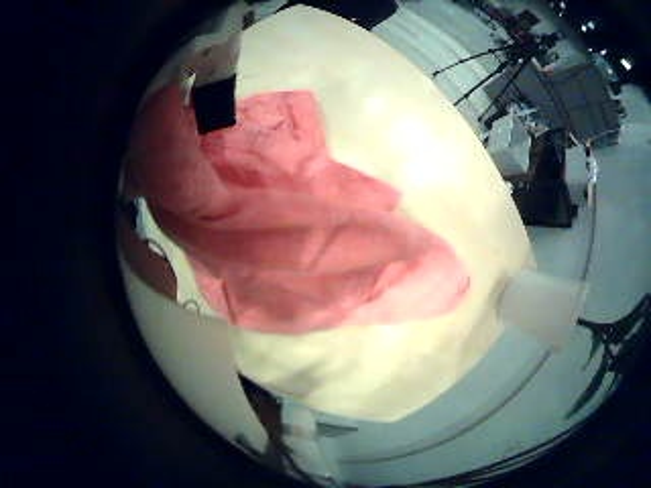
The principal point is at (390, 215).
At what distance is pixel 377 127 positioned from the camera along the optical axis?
0.705ft

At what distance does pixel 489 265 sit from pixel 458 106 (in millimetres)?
1465

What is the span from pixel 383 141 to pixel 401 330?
323mm

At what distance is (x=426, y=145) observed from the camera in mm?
239

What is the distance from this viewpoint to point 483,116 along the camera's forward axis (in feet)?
3.85

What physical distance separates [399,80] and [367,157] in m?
0.17

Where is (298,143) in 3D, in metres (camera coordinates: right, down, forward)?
(-0.118, -0.091, 0.164)

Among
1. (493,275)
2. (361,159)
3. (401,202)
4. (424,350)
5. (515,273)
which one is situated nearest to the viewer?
(361,159)

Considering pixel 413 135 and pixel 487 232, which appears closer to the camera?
pixel 413 135

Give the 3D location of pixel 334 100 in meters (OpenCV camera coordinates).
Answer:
(-0.087, -0.178, 0.194)

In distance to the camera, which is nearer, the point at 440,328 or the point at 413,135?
the point at 413,135

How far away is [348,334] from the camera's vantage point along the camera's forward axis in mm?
206

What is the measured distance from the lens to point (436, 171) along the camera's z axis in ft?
0.81

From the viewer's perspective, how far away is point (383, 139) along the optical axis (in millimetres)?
218

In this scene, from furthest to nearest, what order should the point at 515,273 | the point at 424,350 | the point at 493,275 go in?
the point at 515,273 > the point at 493,275 > the point at 424,350

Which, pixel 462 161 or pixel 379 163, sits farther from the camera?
pixel 462 161

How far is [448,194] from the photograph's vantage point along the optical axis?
25.3 centimetres

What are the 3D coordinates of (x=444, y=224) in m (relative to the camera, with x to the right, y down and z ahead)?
(0.092, 0.017, 0.252)

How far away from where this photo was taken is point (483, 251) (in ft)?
0.93

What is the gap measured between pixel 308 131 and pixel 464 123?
11.42 inches

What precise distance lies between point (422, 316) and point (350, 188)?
22.1 centimetres

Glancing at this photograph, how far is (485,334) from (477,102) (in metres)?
1.87

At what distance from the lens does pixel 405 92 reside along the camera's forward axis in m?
0.23
